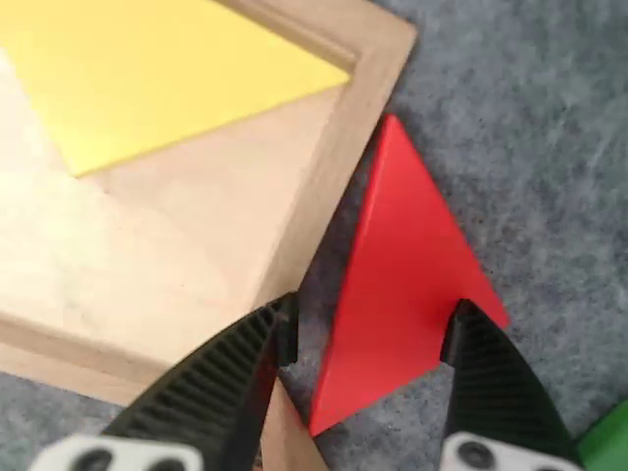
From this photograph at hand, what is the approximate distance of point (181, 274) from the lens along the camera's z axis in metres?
0.12

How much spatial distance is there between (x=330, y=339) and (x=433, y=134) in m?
0.06

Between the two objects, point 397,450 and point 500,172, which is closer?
point 500,172

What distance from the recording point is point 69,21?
0.318 feet

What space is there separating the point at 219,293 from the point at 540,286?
0.300 feet

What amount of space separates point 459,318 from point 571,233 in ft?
0.14

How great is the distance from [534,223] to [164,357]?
0.365 feet

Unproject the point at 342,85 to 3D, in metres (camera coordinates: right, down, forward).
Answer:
(0.008, -0.035, 0.107)

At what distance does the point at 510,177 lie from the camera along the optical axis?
0.391 feet

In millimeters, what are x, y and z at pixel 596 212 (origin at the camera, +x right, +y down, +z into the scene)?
(78, -5, 122)

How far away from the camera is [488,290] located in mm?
122

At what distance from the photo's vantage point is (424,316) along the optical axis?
0.396 ft

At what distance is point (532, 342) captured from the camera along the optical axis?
0.13 m

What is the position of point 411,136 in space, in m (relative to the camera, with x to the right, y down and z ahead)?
(0.026, -0.024, 0.115)

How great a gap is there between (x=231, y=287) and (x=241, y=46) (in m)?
0.06

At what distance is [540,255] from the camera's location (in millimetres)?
126

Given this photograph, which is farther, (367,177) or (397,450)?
(397,450)

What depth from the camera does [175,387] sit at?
8.8 centimetres

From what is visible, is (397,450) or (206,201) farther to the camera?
(397,450)

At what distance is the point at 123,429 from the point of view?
0.08 metres

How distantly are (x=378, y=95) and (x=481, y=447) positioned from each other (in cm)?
7.5
